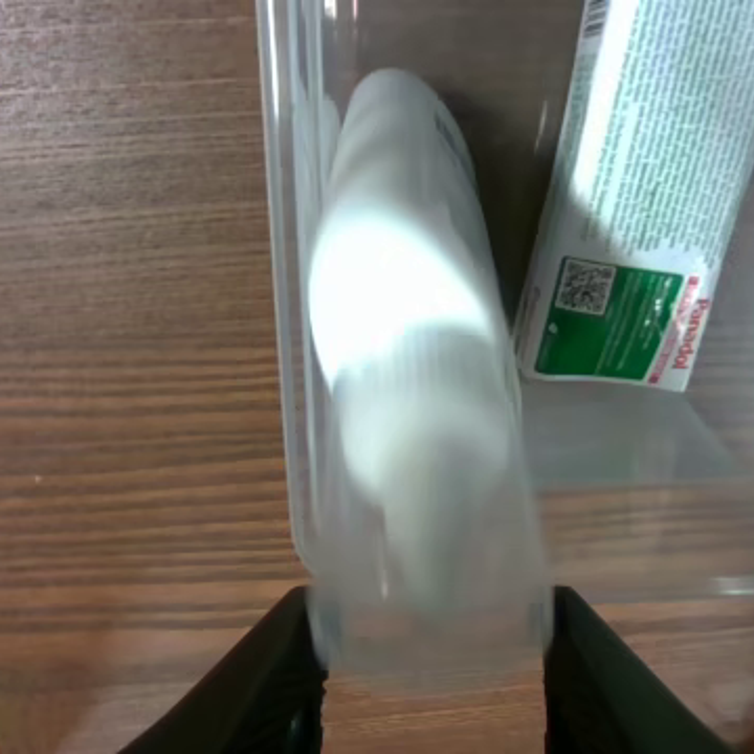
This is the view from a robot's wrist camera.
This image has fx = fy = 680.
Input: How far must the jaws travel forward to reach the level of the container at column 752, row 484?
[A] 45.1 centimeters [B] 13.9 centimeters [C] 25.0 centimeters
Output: B
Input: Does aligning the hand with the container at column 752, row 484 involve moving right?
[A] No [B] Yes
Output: B
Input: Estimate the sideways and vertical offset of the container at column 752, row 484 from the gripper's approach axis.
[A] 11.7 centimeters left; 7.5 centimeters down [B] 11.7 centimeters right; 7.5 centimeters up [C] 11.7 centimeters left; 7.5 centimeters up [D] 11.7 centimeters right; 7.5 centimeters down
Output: D
